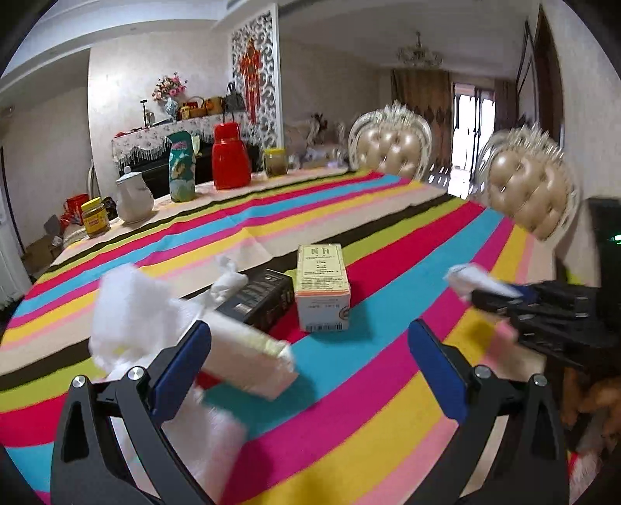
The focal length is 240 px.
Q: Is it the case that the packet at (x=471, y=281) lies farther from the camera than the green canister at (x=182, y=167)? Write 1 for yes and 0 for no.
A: 0
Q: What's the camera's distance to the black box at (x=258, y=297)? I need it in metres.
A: I'd say 0.235 m.
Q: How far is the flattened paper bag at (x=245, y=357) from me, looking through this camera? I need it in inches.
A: Close to 5.9 in.
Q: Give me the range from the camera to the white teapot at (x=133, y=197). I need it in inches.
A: It's 20.9 in away.
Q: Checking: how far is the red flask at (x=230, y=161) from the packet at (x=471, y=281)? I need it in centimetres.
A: The distance is about 78.5 cm.
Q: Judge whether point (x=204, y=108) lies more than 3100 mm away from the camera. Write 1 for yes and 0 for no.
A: 0
